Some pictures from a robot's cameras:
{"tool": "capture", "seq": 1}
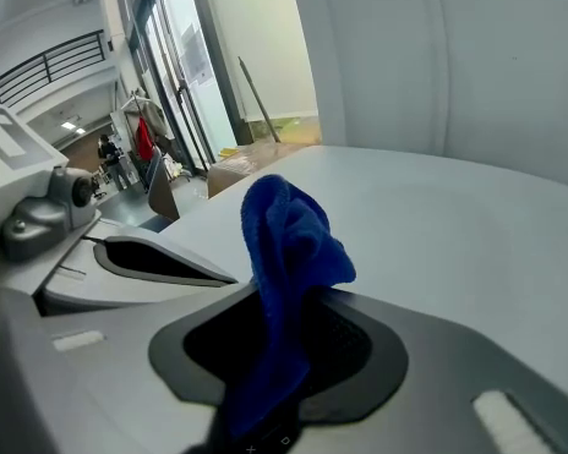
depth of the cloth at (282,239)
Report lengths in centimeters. About 9.1 cm.
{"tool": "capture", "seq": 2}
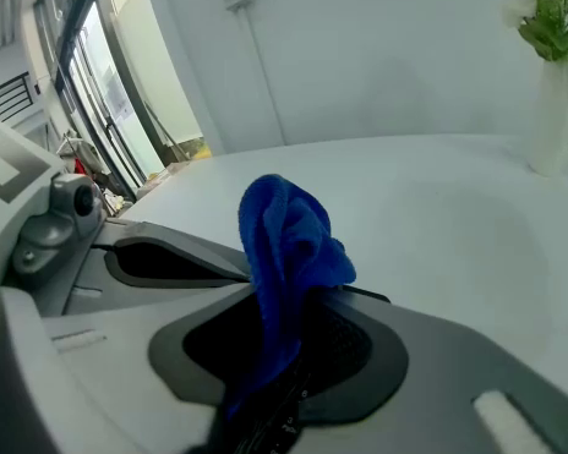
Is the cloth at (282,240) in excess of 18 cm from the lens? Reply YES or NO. NO.
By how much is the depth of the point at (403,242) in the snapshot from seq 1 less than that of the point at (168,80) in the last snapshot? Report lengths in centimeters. 69.9 cm.
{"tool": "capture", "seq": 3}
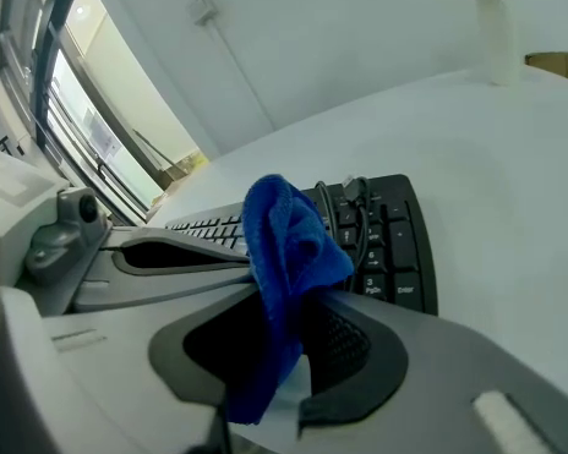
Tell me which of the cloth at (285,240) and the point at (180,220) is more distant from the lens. The point at (180,220).
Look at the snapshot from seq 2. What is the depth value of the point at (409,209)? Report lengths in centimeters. About 20.7 cm.
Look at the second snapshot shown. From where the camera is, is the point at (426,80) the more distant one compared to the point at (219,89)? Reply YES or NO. NO.
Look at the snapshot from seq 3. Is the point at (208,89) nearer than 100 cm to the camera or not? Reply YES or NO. YES.
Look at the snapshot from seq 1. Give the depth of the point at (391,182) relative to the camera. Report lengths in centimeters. About 28.5 cm.
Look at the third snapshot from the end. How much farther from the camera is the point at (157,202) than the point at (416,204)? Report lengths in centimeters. About 43.3 cm.
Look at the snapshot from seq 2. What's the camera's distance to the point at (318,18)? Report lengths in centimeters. About 29.8 cm.
